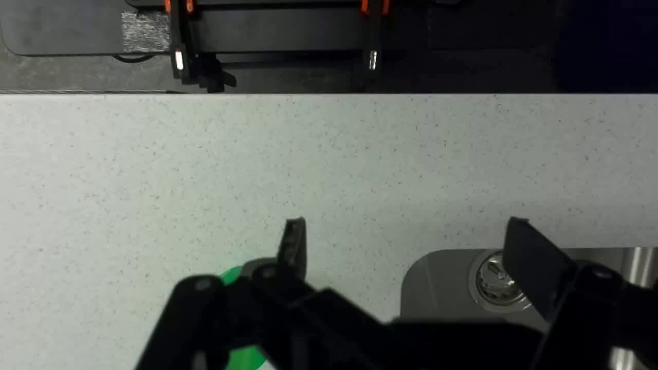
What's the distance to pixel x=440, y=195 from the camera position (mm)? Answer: Looks like 364 mm.
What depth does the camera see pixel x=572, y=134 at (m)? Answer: It's 0.356 m away.
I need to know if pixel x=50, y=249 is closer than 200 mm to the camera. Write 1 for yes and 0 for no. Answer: 0
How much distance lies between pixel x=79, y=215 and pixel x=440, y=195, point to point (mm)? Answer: Just about 344 mm.
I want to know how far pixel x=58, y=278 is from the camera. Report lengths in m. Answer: About 0.369 m.
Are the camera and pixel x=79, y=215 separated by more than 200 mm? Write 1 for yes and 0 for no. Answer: 1
